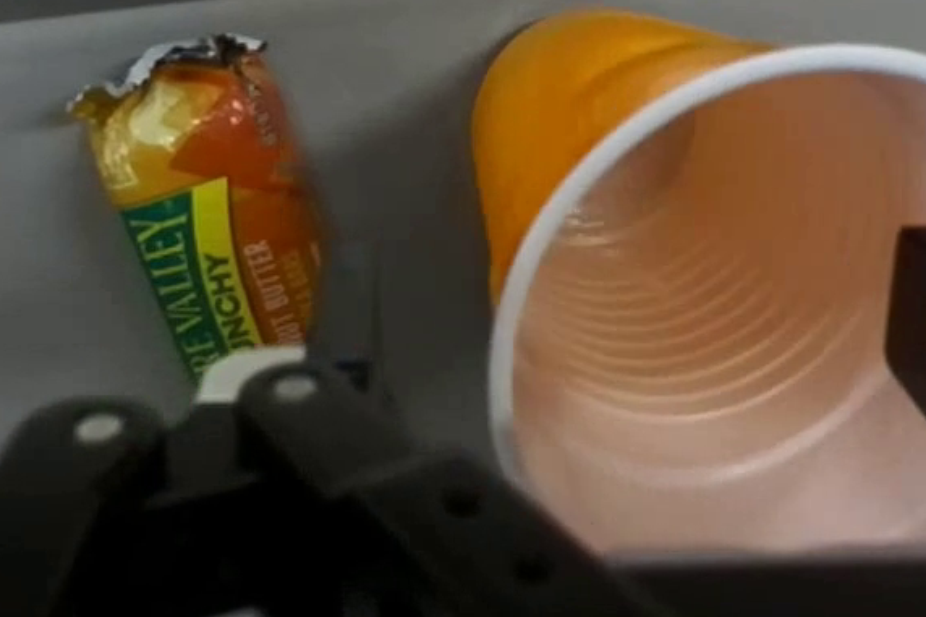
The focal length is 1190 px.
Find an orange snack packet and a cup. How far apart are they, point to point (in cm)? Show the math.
Orange snack packet: at (190, 131), depth ≈ 25.0 cm
Cup: at (708, 169), depth ≈ 26.2 cm
Offset in the image plane ≈ 11.2 cm
Depth offset = 26.2 − 25.0 = 1.2 cm
Straight-line distance = √(offset in the image plane² + depth offset²) = √(11.2² + 1.2²) = 11.3 cm
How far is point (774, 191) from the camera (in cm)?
23.4
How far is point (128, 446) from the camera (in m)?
0.11
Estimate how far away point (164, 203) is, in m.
0.25
